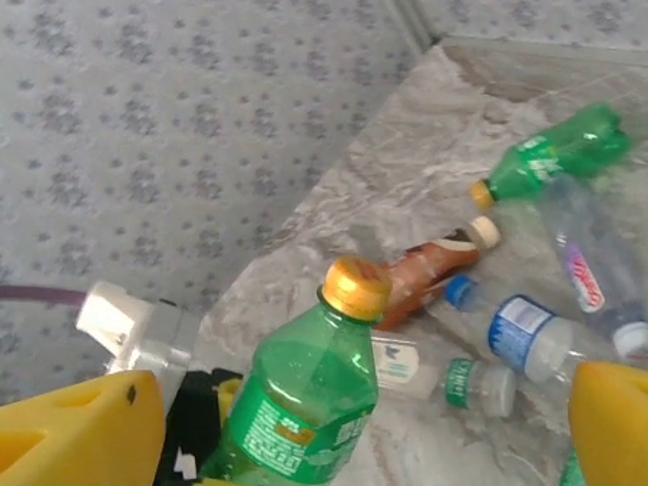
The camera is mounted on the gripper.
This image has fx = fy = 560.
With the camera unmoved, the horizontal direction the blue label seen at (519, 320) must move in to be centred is left.
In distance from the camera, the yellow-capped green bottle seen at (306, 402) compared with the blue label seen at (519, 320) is closer.
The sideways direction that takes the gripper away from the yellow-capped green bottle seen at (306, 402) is right.
